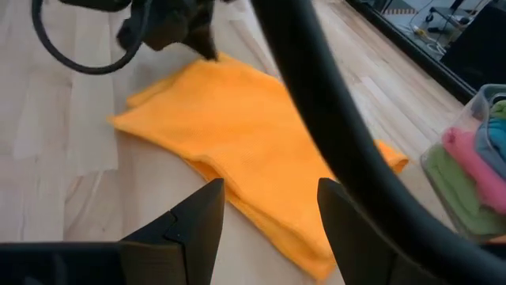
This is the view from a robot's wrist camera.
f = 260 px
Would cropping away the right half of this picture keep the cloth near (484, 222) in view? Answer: No
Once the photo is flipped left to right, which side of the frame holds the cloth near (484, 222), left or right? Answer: Left
